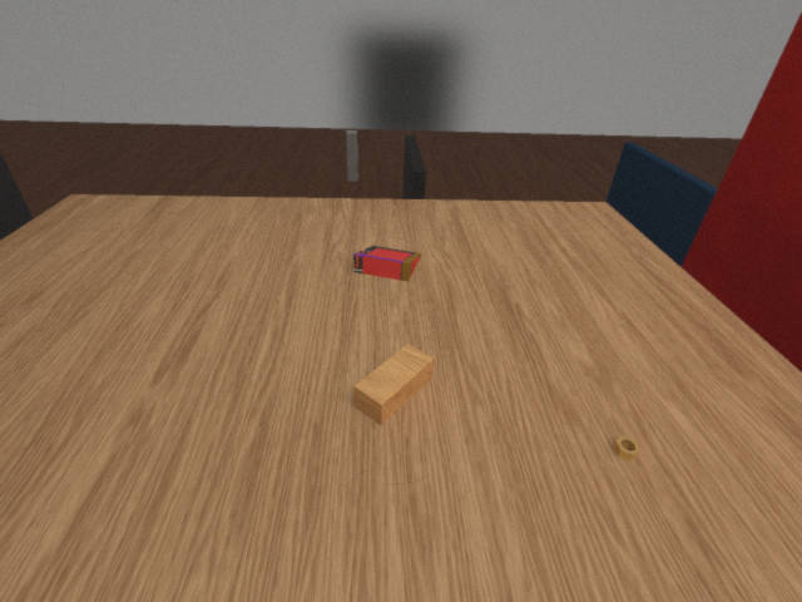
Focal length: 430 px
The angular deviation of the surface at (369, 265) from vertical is 0°.
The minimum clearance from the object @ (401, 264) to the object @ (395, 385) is 4.8 in.
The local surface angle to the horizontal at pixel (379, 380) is 0°.
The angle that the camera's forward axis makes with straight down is 55°.
